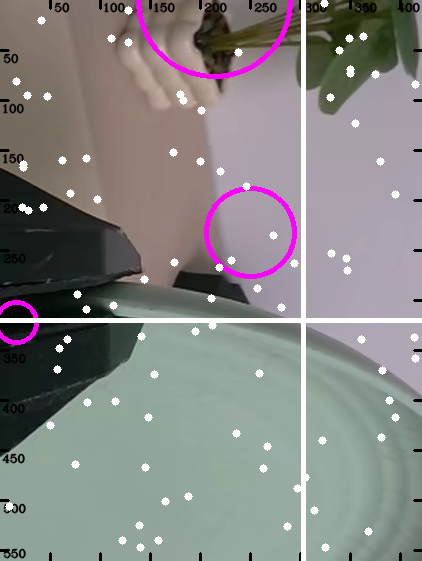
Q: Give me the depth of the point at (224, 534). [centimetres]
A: 16cm
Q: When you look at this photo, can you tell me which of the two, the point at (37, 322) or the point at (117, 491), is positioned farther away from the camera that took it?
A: the point at (117, 491)
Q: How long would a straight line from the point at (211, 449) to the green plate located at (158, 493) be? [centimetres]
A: 2cm
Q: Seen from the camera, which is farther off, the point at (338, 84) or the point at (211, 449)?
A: the point at (338, 84)
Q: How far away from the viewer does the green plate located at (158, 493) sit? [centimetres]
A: 15cm
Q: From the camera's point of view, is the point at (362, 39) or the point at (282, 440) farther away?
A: the point at (362, 39)
